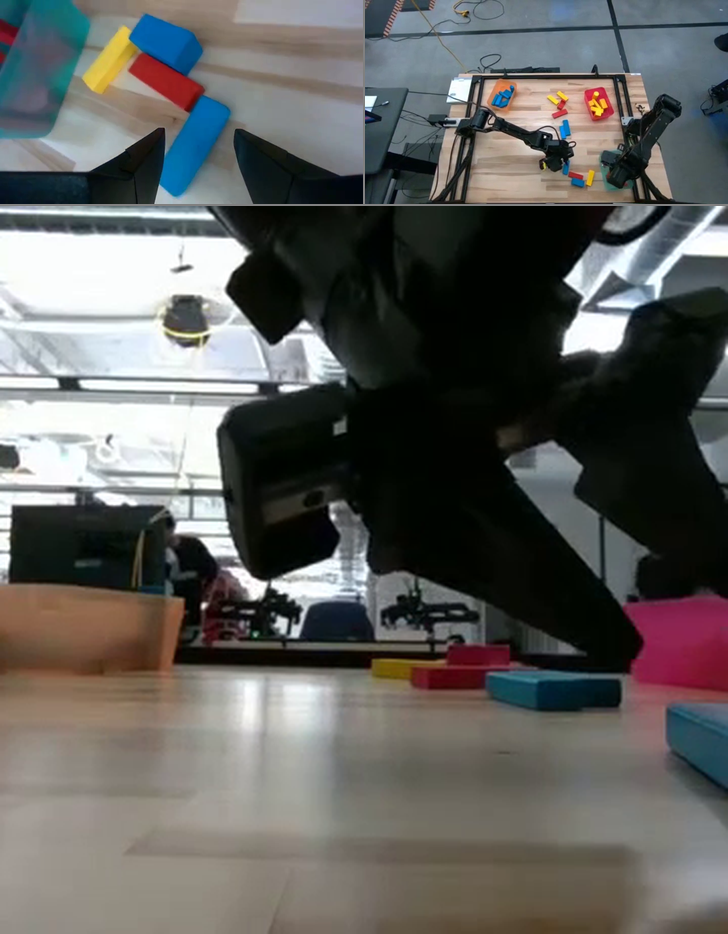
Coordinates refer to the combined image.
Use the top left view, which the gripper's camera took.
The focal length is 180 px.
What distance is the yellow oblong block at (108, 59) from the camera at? I'd estimate 194 millimeters.
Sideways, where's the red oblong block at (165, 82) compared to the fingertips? About 25 millimeters to the left, I think.
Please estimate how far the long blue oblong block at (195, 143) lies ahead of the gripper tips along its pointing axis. The long blue oblong block at (195, 143) is 19 millimeters ahead.
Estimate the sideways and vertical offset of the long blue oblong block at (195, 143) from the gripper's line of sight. 1 millimeter to the left and 17 millimeters down, then it's aligned.
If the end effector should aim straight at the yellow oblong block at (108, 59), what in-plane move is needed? Translate 90 millimeters to the left and 34 millimeters up.
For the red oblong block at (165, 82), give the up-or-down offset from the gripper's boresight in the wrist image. Shift 19 millimeters up to line up.
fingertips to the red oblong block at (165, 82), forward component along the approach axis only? Around 58 millimeters to go.
